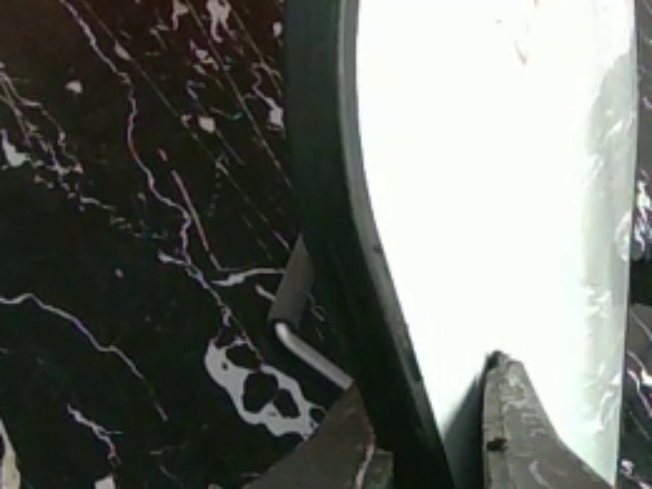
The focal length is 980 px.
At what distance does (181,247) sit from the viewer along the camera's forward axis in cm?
31.4

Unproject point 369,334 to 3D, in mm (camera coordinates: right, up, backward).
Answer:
(5, -9, -98)

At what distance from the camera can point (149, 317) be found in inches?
11.58

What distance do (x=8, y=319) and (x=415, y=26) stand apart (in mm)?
187

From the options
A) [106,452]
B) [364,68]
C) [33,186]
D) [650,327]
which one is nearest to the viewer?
[364,68]

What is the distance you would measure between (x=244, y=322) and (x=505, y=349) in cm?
17.9

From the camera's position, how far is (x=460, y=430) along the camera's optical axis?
116 millimetres

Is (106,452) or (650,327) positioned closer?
(106,452)

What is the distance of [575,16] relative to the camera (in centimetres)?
23.7

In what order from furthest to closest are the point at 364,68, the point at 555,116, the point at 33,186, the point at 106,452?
the point at 33,186 → the point at 106,452 → the point at 555,116 → the point at 364,68

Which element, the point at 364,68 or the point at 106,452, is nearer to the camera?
the point at 364,68

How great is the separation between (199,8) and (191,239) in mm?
101

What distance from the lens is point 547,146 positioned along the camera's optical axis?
0.631 feet

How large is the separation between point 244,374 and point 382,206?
219mm

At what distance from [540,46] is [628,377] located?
1.023 ft

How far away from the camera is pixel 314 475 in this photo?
0.328 ft

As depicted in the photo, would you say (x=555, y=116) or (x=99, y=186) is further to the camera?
(x=99, y=186)

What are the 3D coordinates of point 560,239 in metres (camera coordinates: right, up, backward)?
(0.050, 0.001, -0.203)

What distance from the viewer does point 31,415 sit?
0.257m

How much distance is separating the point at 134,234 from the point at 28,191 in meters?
0.033

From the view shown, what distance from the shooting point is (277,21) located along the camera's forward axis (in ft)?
1.315

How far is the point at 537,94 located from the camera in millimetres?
184

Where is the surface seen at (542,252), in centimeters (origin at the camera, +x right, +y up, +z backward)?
(4.1, -0.1, -18.2)
